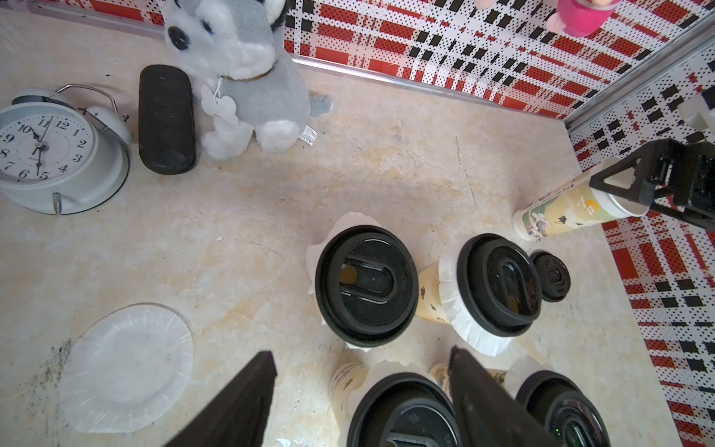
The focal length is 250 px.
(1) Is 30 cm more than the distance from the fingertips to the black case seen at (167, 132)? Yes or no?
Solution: no
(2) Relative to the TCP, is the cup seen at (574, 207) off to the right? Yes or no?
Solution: yes
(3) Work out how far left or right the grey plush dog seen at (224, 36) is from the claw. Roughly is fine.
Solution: left 13 cm
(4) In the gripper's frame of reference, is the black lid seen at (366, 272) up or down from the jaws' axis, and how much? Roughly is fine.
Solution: down 3 cm
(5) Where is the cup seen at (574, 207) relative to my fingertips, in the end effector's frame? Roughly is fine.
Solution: right 33 cm; down 7 cm; forward 29 cm
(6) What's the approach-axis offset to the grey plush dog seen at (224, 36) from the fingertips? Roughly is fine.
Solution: 23 cm
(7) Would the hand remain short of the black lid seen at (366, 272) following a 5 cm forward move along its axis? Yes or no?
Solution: yes
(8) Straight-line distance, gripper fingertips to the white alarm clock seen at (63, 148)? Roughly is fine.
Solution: 41 cm
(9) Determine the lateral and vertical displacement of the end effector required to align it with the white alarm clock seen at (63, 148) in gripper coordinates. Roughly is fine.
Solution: left 34 cm; up 3 cm
